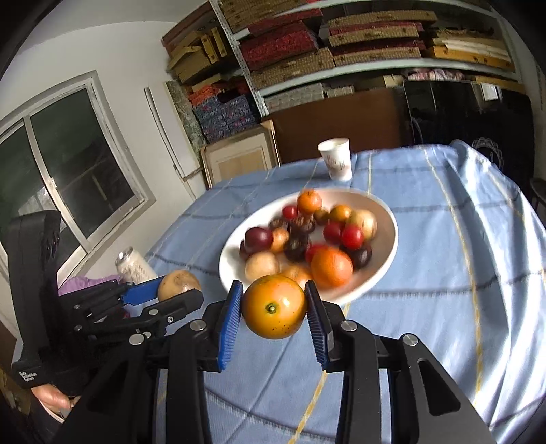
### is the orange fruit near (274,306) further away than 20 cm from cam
No.

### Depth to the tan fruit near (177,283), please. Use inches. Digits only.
6.3

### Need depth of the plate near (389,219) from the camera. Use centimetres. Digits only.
25.3

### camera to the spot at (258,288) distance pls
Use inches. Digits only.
4.2

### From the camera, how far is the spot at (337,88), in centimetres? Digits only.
102.2

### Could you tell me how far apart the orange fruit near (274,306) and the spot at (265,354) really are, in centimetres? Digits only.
14.2

